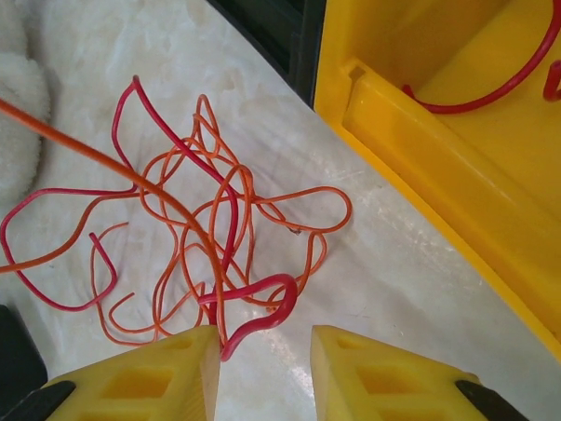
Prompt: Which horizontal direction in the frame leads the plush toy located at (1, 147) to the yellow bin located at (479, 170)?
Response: Right.

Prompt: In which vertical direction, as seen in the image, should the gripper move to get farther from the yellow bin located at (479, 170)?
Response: Down.

